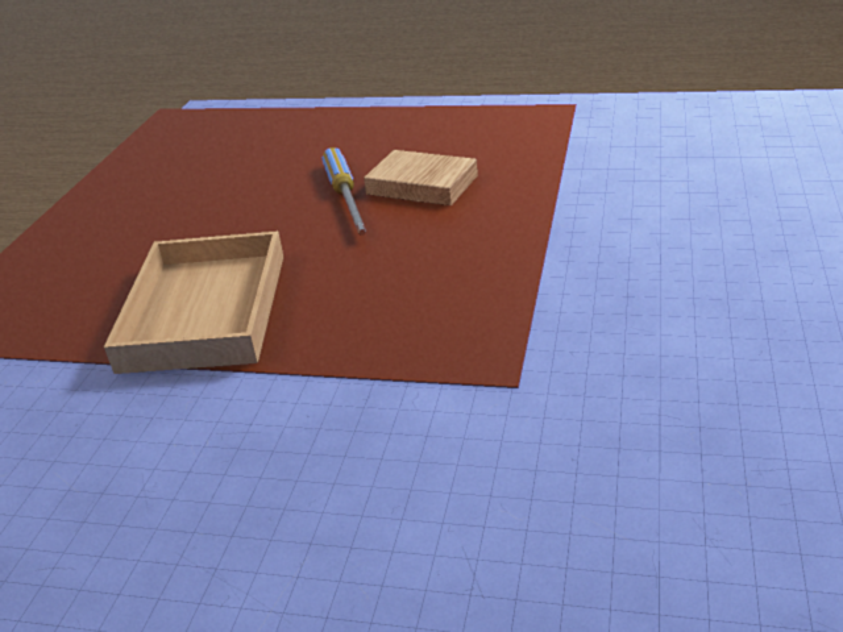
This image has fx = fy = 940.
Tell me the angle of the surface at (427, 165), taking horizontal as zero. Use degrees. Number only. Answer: 0
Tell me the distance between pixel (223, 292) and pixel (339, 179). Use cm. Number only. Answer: 16.3
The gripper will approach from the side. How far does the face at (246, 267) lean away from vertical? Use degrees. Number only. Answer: 90
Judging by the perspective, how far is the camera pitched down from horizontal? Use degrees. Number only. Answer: 34
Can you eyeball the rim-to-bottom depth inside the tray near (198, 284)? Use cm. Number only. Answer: 1.9
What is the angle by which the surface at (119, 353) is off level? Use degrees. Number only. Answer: 89
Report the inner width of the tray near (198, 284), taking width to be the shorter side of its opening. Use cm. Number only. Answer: 8.8
